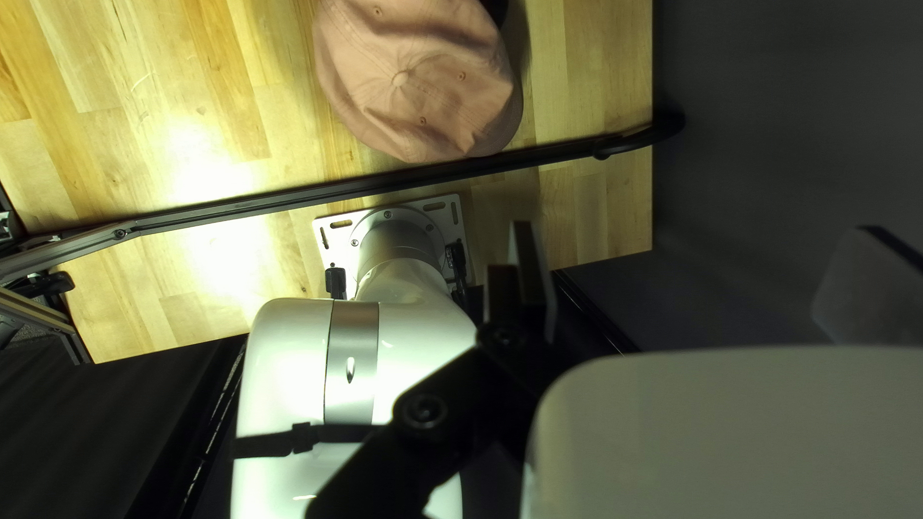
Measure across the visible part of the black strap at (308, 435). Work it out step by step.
True size: about 9.7 cm
Opposite edges: (233, 450), (371, 424)
Size in the image = sqrt((371 - 233)^2 + (450 - 424)^2) = 140 px
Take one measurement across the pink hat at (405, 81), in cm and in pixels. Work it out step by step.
True size: about 19.0 cm
Opposite edges: (319, 81), (517, 81)
Size in the image = 517 - 319 = 198 px
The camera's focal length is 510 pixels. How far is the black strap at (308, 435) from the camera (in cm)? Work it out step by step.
Depth = focal length * true size / size in the image = 510 * 9.7 / 140 = 35.3 cm
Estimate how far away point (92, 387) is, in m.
1.296
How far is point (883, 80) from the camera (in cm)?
37.2
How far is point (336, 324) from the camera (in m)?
0.367
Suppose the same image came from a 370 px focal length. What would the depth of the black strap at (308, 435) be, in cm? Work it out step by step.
Depth = focal length * true size / size in the image = 370 * 9.7 / 140 = 25.6 cm
